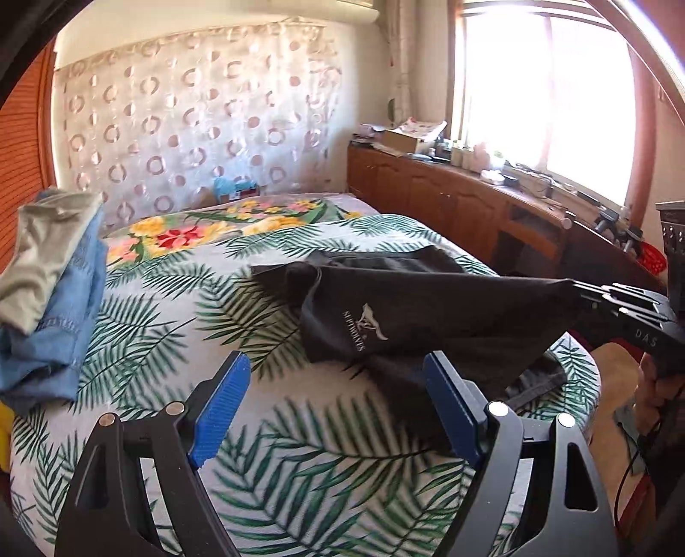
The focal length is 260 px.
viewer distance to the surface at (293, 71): 1.50 m
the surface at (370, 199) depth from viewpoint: 2.03 m
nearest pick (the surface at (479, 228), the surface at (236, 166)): the surface at (479, 228)
